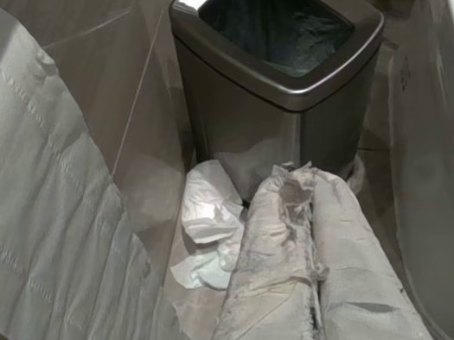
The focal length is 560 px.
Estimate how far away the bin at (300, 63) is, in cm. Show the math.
Physical span ~ 24.7 cm
Endpoints: (183, 87), (379, 47)
Span in pixels = sqrt((379 - 183)**2 + (87 - 47)**2) = 200 px
Depth = focal length * physical span / span in pixels = 560 * 24.7 / 200 = 69.2 cm
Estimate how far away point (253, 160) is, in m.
0.754
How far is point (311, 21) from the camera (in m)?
0.710
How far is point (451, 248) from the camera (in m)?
0.682
